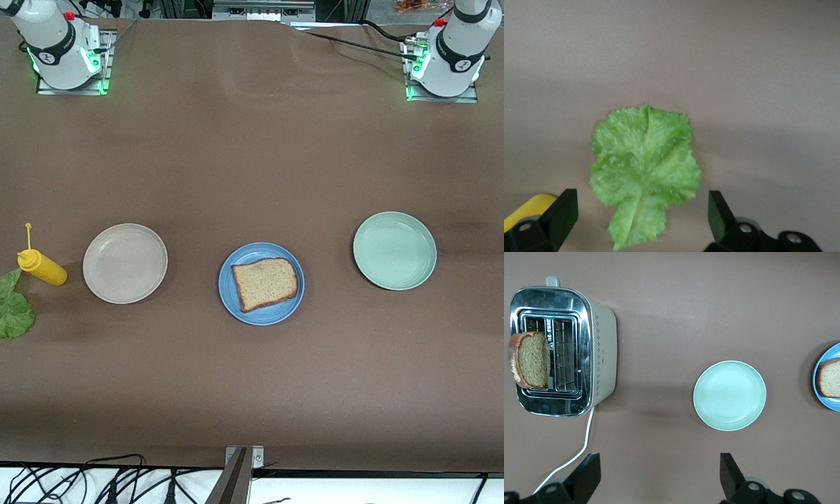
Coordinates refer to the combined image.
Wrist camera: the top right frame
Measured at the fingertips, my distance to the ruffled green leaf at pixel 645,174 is 2.8 inches.
